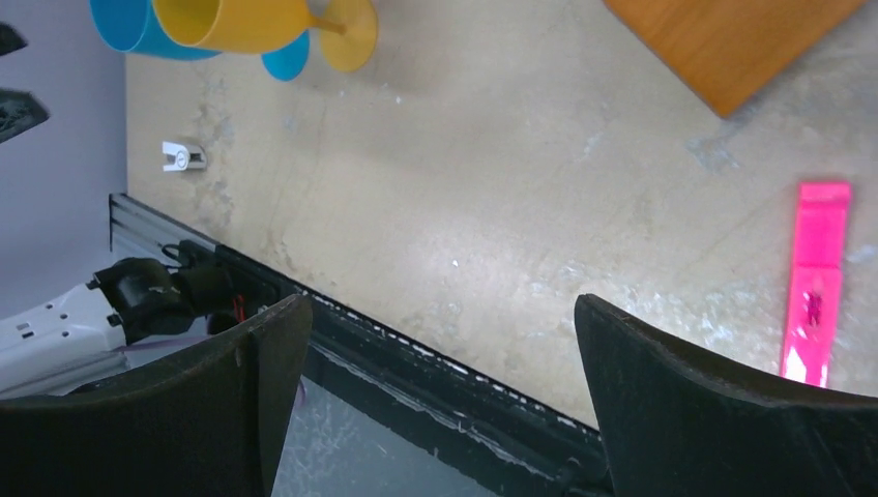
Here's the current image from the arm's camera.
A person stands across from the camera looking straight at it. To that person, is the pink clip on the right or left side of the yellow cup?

left

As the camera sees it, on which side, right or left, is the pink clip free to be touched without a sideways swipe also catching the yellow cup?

right

